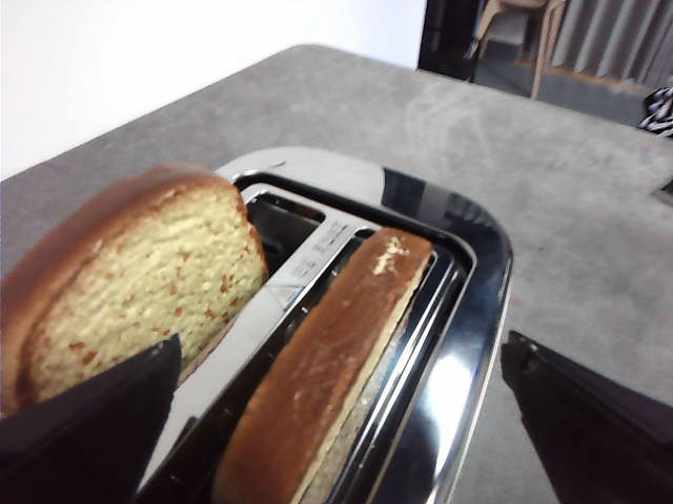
[request] The bread seen at 298,410, relative to the gripper: left side or right side? Return JSON.
[reply] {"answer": "left"}
